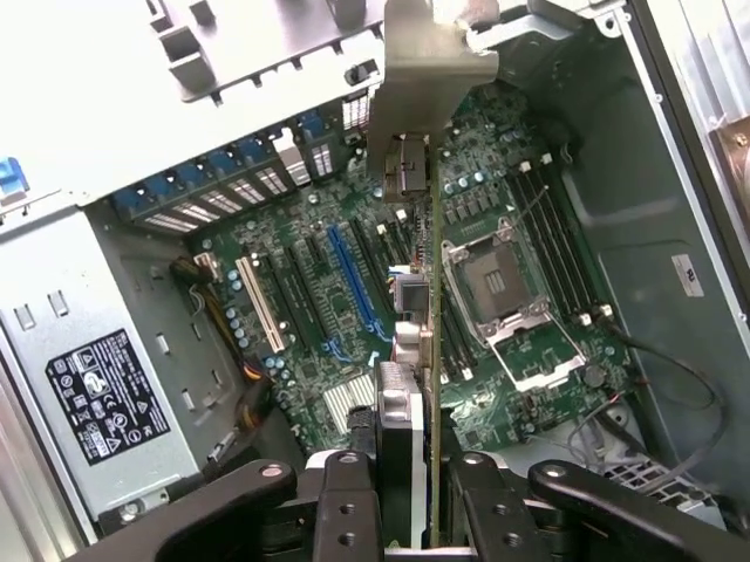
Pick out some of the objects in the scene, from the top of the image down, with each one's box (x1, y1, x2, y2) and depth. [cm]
- blue plastic part: [298, 110, 325, 139], 28.7 cm
- blue plastic part: [237, 136, 267, 163], 28.5 cm
- blue plastic part: [207, 149, 241, 174], 28.3 cm
- blue plastic part: [176, 162, 212, 189], 28.2 cm
- blue plastic part: [144, 174, 173, 197], 28.0 cm
- blue plastic part: [114, 187, 142, 208], 28.3 cm
- blue plastic part: [327, 225, 390, 342], 39.7 cm
- black cable: [595, 411, 650, 457], 43.4 cm

